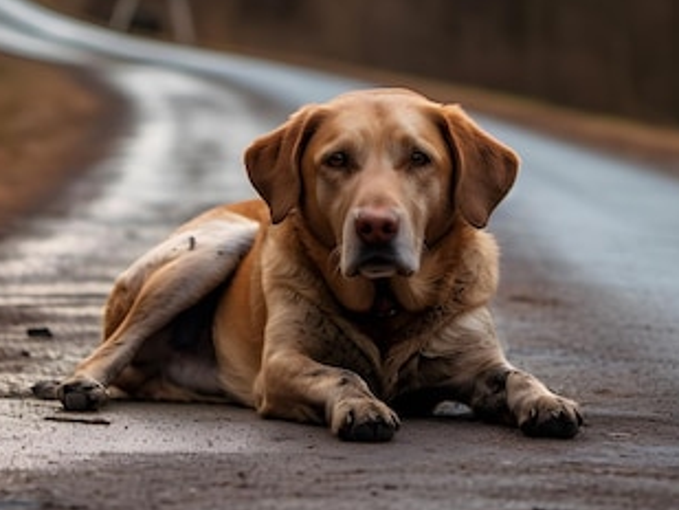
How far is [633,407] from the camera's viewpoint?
764 cm

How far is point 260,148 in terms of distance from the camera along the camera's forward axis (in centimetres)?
721

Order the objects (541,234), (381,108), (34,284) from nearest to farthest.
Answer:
(381,108), (34,284), (541,234)

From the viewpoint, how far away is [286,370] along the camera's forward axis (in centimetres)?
695

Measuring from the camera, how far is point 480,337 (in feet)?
23.3

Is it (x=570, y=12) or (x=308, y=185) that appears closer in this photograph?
(x=308, y=185)

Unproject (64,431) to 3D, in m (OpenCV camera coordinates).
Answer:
(-0.90, 0.58, 6.88)

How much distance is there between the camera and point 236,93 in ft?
100

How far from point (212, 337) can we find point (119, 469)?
1.93 metres

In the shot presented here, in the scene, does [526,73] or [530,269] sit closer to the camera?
[530,269]

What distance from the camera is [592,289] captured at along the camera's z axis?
11829mm

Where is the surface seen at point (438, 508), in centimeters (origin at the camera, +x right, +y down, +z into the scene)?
(26, 66, 547)

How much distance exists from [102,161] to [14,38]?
24.7 metres

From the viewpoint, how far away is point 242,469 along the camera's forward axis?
6.06 m

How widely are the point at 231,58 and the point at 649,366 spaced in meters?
33.8

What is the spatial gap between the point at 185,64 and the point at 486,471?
32.9 meters

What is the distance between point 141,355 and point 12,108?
2123 cm

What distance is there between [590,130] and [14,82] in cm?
1075

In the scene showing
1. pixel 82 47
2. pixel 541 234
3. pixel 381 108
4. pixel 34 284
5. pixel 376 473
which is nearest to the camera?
pixel 376 473

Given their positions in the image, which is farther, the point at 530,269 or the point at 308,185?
the point at 530,269

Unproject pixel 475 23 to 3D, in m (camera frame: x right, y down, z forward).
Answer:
(3.43, -5.84, 53.12)

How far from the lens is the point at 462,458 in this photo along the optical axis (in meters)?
6.27

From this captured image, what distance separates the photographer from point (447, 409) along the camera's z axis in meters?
7.51
